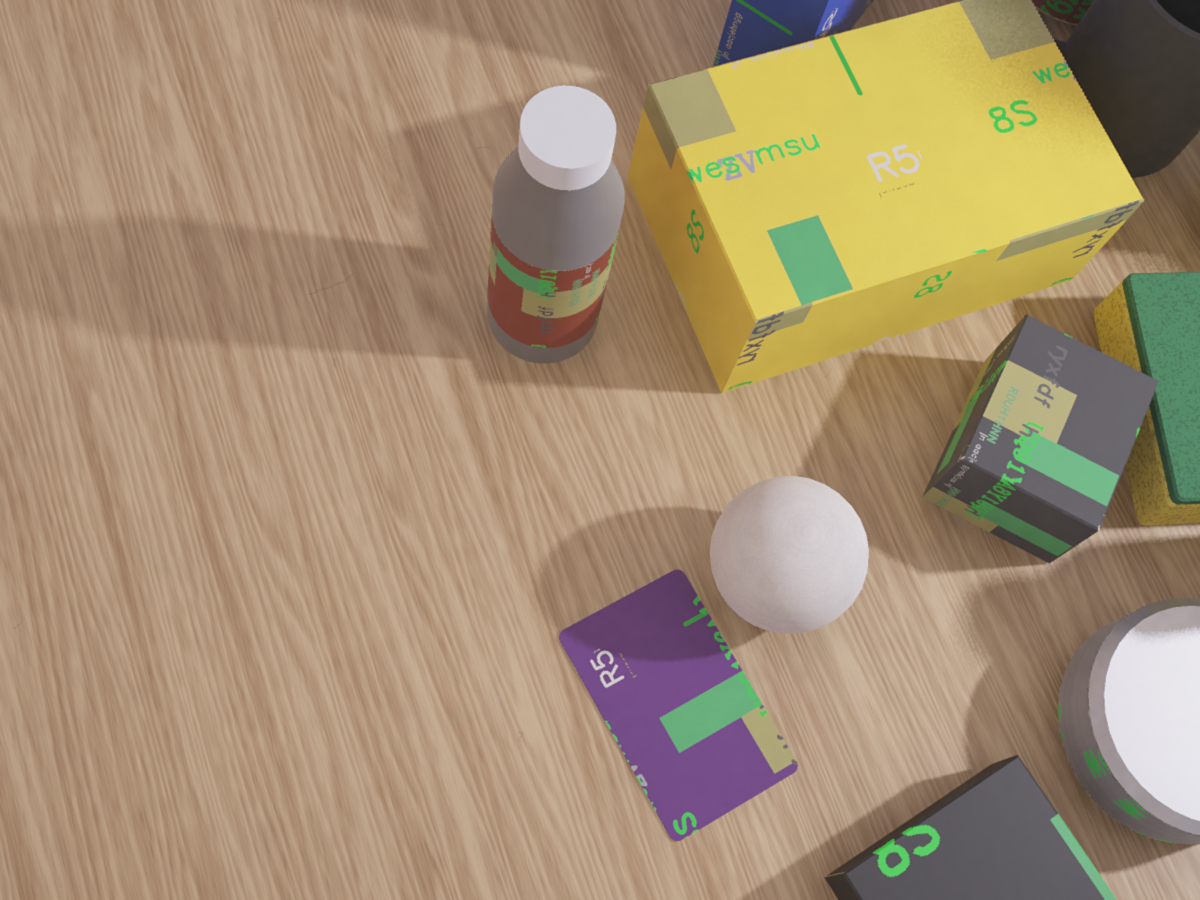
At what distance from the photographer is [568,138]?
1.406 feet

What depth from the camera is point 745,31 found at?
569mm

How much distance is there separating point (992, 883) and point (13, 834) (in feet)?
1.09

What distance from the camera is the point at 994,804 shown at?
47.7cm

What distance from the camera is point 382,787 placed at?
1.589 ft

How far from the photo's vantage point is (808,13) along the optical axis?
0.54 meters

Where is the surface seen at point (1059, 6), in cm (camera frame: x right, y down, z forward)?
(20.6, -19.8, 61.8)

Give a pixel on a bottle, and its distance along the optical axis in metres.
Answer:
(554,227), 0.452 metres

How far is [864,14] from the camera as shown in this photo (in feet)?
2.04

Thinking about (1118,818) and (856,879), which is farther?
(1118,818)

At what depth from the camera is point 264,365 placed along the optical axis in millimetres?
534

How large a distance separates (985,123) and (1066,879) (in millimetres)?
276

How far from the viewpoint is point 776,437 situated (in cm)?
54.5

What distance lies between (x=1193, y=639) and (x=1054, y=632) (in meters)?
0.05

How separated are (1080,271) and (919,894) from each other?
27.3 centimetres

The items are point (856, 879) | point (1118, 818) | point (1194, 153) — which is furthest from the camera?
point (1194, 153)

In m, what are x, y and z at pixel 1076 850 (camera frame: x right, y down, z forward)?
(0.164, 0.138, 0.474)

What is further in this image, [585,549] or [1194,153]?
[1194,153]
